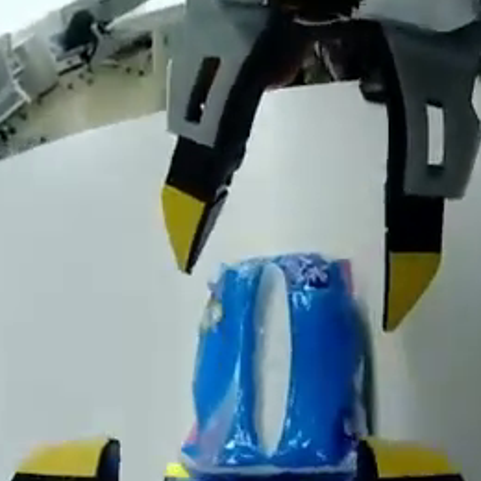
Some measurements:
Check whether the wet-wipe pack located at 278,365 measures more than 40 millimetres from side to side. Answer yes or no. Yes.
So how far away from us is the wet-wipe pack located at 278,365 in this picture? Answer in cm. 18.3 centimetres.
